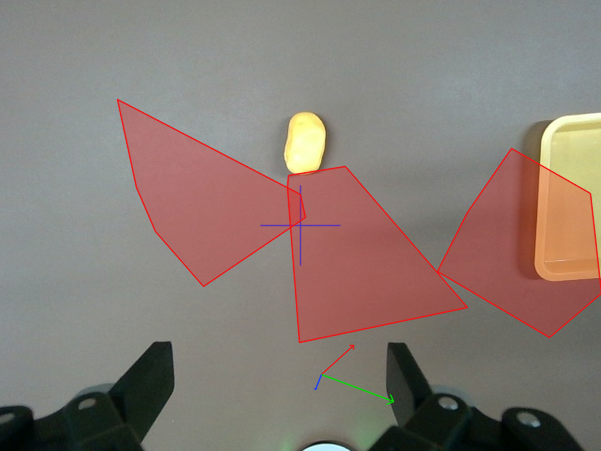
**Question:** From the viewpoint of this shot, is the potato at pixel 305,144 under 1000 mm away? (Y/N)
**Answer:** Y

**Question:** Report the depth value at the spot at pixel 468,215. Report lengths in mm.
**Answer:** 593 mm

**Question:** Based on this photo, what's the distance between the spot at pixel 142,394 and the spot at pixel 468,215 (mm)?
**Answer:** 576 mm

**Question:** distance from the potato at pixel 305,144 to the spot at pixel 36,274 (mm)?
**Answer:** 524 mm

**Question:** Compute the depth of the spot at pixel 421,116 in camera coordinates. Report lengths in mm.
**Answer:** 566 mm

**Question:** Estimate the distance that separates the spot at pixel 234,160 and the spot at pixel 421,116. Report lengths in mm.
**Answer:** 303 mm

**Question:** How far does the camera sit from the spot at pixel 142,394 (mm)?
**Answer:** 122 mm

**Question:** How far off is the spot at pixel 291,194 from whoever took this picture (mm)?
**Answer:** 594 mm

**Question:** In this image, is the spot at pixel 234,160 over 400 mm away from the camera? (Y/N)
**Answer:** Y

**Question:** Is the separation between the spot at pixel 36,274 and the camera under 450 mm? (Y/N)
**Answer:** N

